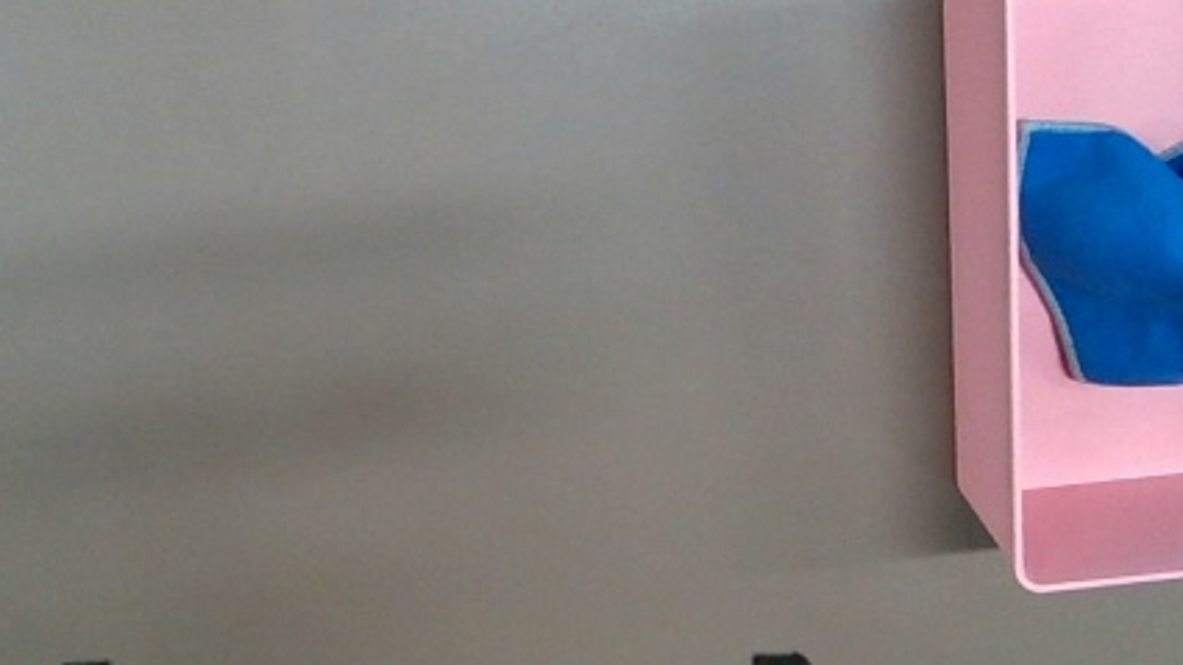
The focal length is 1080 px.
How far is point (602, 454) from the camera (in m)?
0.65
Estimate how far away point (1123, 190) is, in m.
0.57
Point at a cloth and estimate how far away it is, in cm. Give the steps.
Pixel: (1176, 262)
Edge pixels: (1165, 155), (1182, 383)
Apparent size = √((1182 - 1165)² + (383 - 155)²) = 229 px
True size ≈ 12.5 cm
Distance from the camera = focal length × true size / apparent size = 1080 × 12.5 / 229 = 59.0 cm
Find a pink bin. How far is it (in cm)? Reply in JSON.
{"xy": [1156, 34], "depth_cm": 59.4}
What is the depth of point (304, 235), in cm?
62.0
